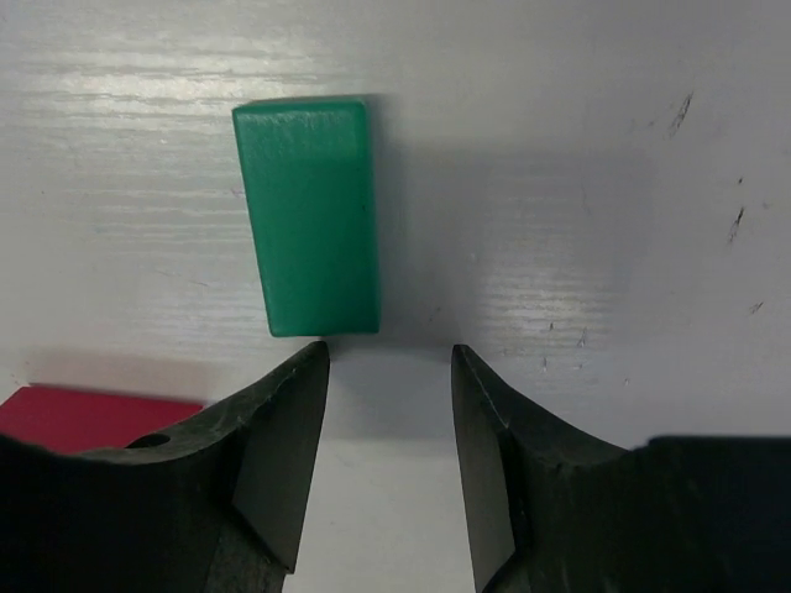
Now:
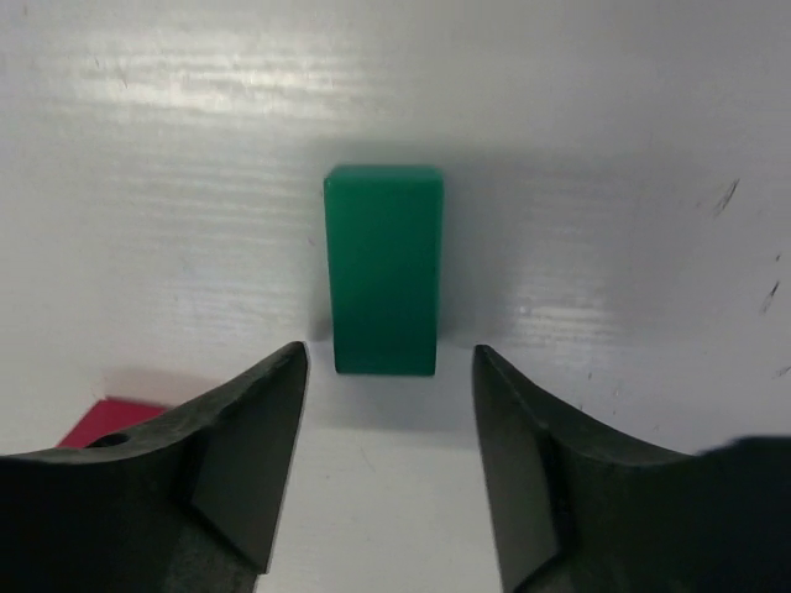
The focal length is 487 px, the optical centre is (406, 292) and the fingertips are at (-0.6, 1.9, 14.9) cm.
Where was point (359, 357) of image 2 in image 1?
[294, 317]
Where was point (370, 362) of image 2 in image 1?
[307, 323]
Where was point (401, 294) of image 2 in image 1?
[331, 240]
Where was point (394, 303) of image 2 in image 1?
[325, 250]
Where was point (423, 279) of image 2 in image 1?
[353, 221]
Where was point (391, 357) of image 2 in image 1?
[329, 314]
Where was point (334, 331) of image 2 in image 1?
[262, 287]
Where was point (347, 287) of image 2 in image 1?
[272, 235]
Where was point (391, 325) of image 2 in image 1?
[324, 276]
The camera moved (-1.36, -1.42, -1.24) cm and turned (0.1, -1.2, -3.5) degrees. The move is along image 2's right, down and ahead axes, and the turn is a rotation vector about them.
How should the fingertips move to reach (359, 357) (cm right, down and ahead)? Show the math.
Match in image 1: (294, 317)
Lens distortion: small
With the camera's turn undone = (294, 317) rotated by (-0.1, 1.2, 3.5) degrees = (303, 311)
Disparity in x = 303 - 359 = -56 px
Pixels from centre = 303 - 406 = -103 px
Depth = (focal length · move right - pixels from centre · move ahead) / disparity = (487 · (-1.36) - (-103) · (-1.24)) / (-56) = (-662.32 - 127.72) / (-56) = -790.04 / (-56) = 14.1 cm
Right of the camera = (x - centre x) · depth / focal length = (359 - 406) · 14.1 / 487 = -1.4 cm
Down from the camera = (y - centre y) · depth / focal length = (357 - 292) · 14.1 / 487 = 1.9 cm
Offset = (right, down, depth) - fingertips = (-1.4, 1.9, 14.1) - (-0.6, 1.9, 14.9) = (-0.8, 0.0, -0.8) cm
Would the fingertips close on that exact spot? yes
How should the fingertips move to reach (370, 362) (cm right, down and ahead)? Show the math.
Match in image 1: (307, 323)
Lens distortion: small
With the camera's turn undone = (307, 323) rotated by (-0.1, 1.2, 3.5) degrees = (316, 318)
Disparity in x = 316 - 370 = -54 px
Pixels from centre = 316 - 406 = -90 px
Depth = (focal length · move right - pixels from centre · move ahead) / disparity = (487 · (-1.36) - (-90) · (-1.24)) / (-54) = (-662.32 - 111.6) / (-54) = -773.92 / (-54) = 14.3 cm
Right of the camera = (x - centre x) · depth / focal length = (370 - 406) · 14.3 / 487 = -1.1 cm
Down from the camera = (y - centre y) · depth / focal length = (362 - 292) · 14.3 / 487 = 2.1 cm
Offset = (right, down, depth) - fingertips = (-1.1, 2.1, 14.3) - (-0.6, 1.9, 14.9) = (-0.5, 0.2, -0.6) cm
Would the fingertips close on that exact spot? yes
